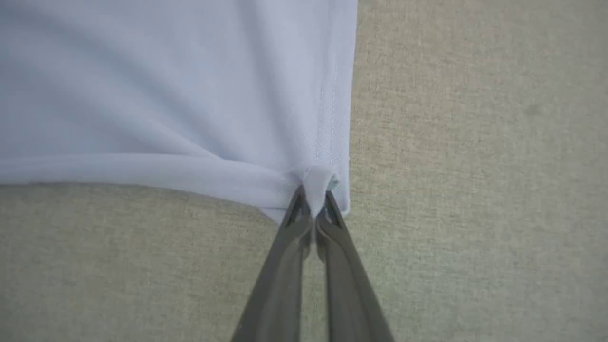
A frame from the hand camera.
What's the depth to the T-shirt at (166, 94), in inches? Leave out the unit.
4.8
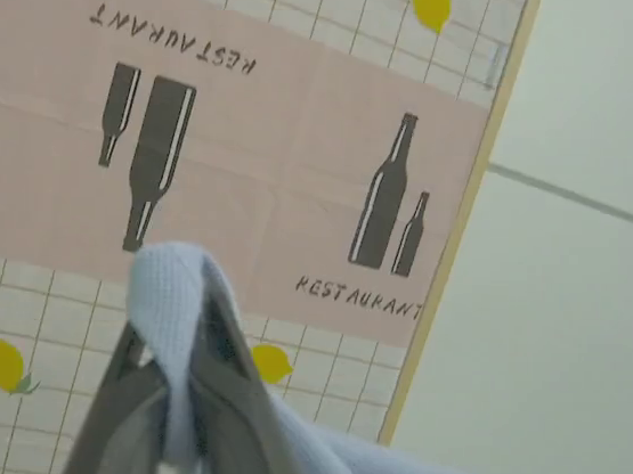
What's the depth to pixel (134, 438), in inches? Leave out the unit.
2.8
